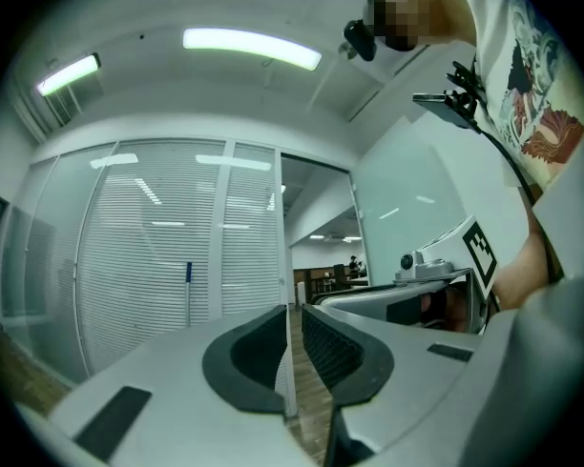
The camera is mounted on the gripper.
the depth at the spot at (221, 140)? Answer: It's 114.1 centimetres away.
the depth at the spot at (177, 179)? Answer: I'd estimate 92.5 centimetres.
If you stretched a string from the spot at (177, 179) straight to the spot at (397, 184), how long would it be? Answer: Estimated: 182.2 centimetres.
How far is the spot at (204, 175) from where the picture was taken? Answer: Roughly 101.7 centimetres.
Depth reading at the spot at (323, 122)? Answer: 181.1 centimetres from the camera.
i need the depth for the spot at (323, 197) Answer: Close to 302.0 centimetres.
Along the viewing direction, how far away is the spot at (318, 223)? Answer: 329.7 centimetres.
